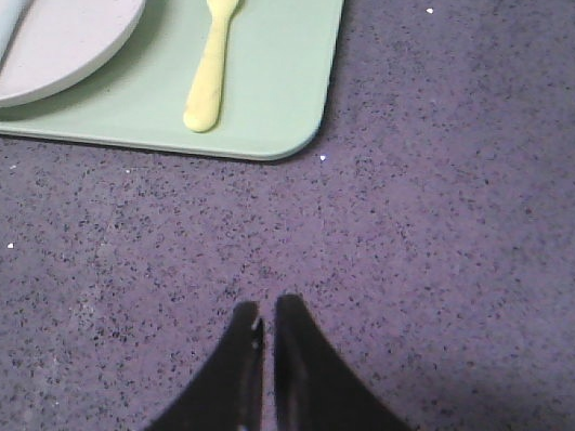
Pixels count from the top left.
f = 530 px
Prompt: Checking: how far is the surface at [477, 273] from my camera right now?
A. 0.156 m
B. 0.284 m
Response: B

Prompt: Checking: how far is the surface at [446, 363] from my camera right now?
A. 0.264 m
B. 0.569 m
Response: A

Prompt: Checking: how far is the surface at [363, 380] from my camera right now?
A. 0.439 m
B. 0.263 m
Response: B

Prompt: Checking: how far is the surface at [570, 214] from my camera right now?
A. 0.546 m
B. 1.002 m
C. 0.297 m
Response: C

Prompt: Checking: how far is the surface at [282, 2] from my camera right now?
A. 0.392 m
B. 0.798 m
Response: A

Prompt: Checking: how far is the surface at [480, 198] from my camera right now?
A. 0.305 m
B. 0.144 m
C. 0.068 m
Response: A

